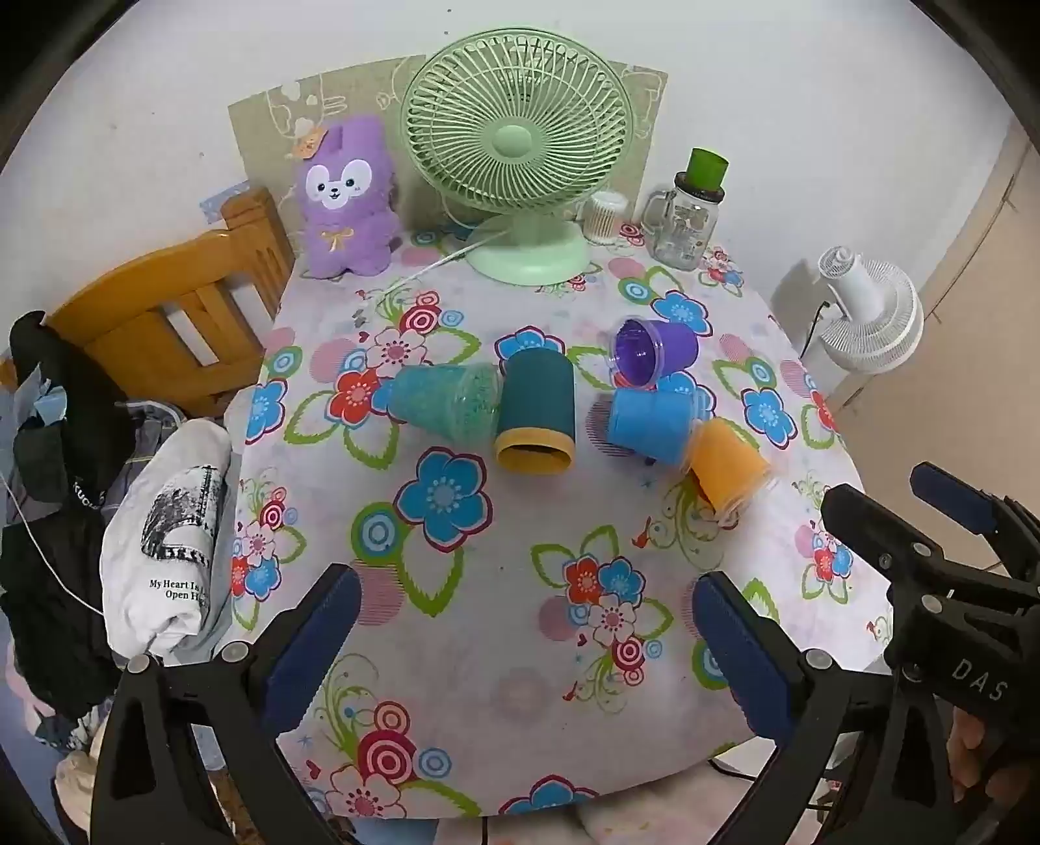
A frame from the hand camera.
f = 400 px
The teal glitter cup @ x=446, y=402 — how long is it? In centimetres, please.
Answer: 9.7 centimetres.
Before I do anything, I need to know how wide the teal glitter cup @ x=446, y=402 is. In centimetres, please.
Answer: 6.2 centimetres.
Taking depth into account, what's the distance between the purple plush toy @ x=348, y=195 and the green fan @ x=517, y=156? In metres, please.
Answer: 0.236 metres.
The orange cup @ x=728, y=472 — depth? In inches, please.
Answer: 12.2 inches.
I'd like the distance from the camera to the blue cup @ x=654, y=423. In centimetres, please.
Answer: 32.7 centimetres.
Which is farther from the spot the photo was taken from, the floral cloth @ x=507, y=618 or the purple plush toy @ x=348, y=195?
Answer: The purple plush toy.
